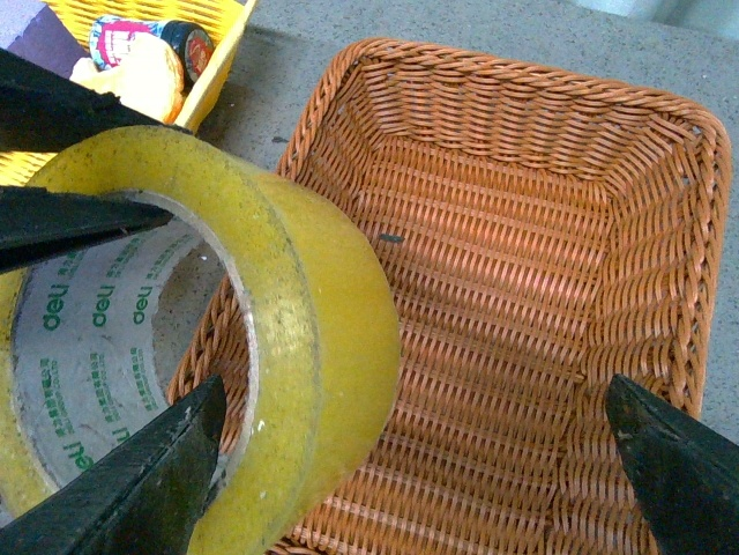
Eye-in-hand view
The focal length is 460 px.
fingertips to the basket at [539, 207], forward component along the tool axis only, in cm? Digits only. 21.6
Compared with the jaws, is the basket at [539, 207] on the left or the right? right
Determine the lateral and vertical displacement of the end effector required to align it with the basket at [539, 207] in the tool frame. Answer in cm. right: 10.5, then down: 4.0
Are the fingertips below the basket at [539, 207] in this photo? yes
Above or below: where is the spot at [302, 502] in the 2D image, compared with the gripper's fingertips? below
